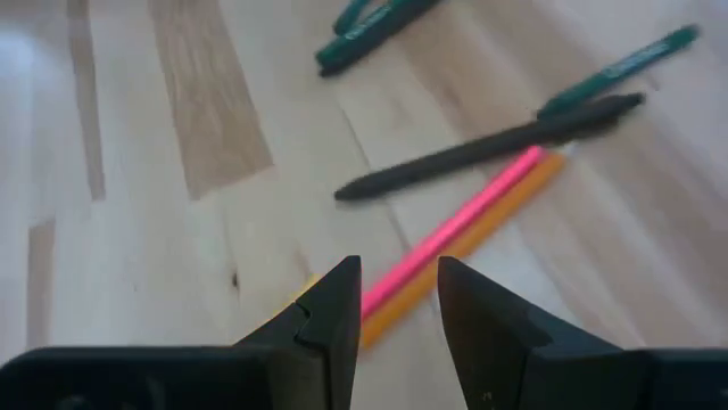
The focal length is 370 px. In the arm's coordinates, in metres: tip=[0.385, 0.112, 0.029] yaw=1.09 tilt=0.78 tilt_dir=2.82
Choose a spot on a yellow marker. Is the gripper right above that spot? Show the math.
Yellow marker: at (403, 302)
Spot straight below the gripper: (407, 295)
Gap right in the image ≈ -0.002 m
Gap up in the image ≈ -0.002 m
Image right, in the arm's axes = (cos(yaw), sin(yaw)) = (cos(1.09), sin(1.09)) = (0.462, 0.887)
Image up, in the arm's axes = (-sin(yaw), cos(yaw)) = (-0.887, 0.462)
Move = gap right * image right + gap up * image up = -0.002 * (0.462, 0.887) + (-0.002) * (-0.887, 0.462) = (0.001, -0.003) m
Goal = tip + move = (0.385, 0.112) + (0.001, -0.003) = (0.386, 0.109) m
Length of the move = sqrt(0.001^2 + (-0.003)^2) = 0.003 m
Lined up (within 0.02 m)? 0.003 < 0.02, so yes
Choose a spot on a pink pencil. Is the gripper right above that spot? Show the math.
Pink pencil: at (405, 269)
Spot straight below the gripper: (407, 295)
Gap right in the image ≈ 0.000 m
Gap up in the image ≈ 0.010 m
Image right, in the arm's axes = (cos(yaw), sin(yaw)) = (cos(1.09), sin(1.09)) = (0.462, 0.887)
Image up, in the arm's axes = (-sin(yaw), cos(yaw)) = (-0.887, 0.462)
Move = gap right * image right + gap up * image up = 0.000 * (0.462, 0.887) + 0.010 * (-0.887, 0.462) = (-0.009, 0.005) m
Goal = tip + move = (0.385, 0.112) + (-0.009, 0.005) = (0.376, 0.117) m
Length of the move = sqrt((-0.009)^2 + 0.005^2) = 0.010 m
Lined up (within 0.02 m)? 0.010 < 0.02, so yes
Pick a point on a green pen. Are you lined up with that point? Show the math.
Green pen: at (575, 96)
Spot straight below the gripper: (407, 295)
Gap right in the image ≈ 0.083 m
Gap up in the image ≈ 0.090 m
Image right, in the arm's axes = (cos(yaw), sin(yaw)) = (cos(1.09), sin(1.09)) = (0.462, 0.887)
Image up, in the arm's axes = (-sin(yaw), cos(yaw)) = (-0.887, 0.462)
Move = gap right * image right + gap up * image up = 0.083 * (0.462, 0.887) + 0.090 * (-0.887, 0.462) = (-0.041, 0.115) m
Goal = tip + move = (0.385, 0.112) + (-0.041, 0.115) = (0.344, 0.227) m
Length of the move = sqrt((-0.041)^2 + 0.115^2) = 0.122 m
Lined up (within 0.02 m)? 0.122 >= 0.02, so no
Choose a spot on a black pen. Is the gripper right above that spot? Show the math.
Black pen: at (564, 126)
Spot straight below the gripper: (407, 295)
Gap right in the image ≈ 0.074 m
Gap up in the image ≈ 0.072 m
Image right, in the arm's axes = (cos(yaw), sin(yaw)) = (cos(1.09), sin(1.09)) = (0.462, 0.887)
Image up, in the arm's axes = (-sin(yaw), cos(yaw)) = (-0.887, 0.462)
Move = gap right * image right + gap up * image up = 0.074 * (0.462, 0.887) + 0.072 * (-0.887, 0.462) = (-0.030, 0.099) m
Goal = tip + move = (0.385, 0.112) + (-0.030, 0.099) = (0.355, 0.211) m
Length of the move = sqrt((-0.030)^2 + 0.099^2) = 0.103 m
Lined up (within 0.02 m)? 0.103 >= 0.02, so no
